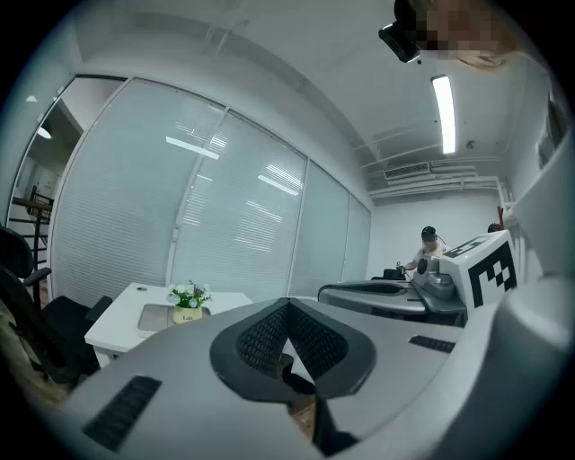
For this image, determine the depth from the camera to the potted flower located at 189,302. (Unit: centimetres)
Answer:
42.8 cm
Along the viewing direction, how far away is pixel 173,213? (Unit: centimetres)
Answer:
81.3 cm
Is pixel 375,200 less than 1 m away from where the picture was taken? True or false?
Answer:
false
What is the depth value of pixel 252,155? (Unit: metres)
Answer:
1.207 m
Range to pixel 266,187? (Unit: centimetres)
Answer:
129.0 cm
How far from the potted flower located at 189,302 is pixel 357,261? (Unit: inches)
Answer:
102.6 in
